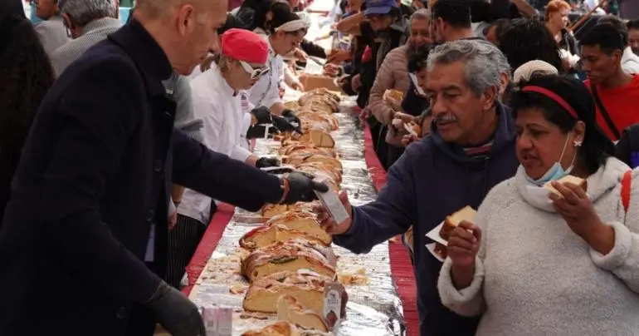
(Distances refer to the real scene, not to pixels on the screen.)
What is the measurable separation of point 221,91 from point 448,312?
8.01 feet

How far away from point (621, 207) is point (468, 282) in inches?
18.4

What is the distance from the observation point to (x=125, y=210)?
8.30 feet

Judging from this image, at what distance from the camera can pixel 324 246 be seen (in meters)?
4.49

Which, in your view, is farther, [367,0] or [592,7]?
[592,7]

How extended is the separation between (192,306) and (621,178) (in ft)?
3.96

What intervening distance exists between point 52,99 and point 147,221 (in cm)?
42

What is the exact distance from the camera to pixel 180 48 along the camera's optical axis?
2590 millimetres

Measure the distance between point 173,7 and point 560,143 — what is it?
1130mm

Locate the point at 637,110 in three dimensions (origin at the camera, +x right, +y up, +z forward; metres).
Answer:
(1.56, 0.28, 4.80)

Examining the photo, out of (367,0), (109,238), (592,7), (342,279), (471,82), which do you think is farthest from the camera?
(592,7)

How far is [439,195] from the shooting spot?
3201 mm

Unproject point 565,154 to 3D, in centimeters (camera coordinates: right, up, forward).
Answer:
(69, 4, 277)

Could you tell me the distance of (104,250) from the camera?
93.7 inches

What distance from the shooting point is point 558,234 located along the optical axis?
2689 mm

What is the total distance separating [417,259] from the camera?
10.9 feet

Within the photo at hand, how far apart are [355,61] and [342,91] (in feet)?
2.78

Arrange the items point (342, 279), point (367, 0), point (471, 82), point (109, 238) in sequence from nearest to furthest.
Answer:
point (109, 238) → point (471, 82) → point (342, 279) → point (367, 0)

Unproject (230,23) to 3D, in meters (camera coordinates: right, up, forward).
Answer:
(-0.67, 1.08, 7.34)

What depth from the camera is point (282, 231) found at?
463 centimetres

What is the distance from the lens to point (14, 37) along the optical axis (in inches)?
139

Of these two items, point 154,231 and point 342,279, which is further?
point 342,279

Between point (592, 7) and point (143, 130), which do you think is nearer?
point (143, 130)
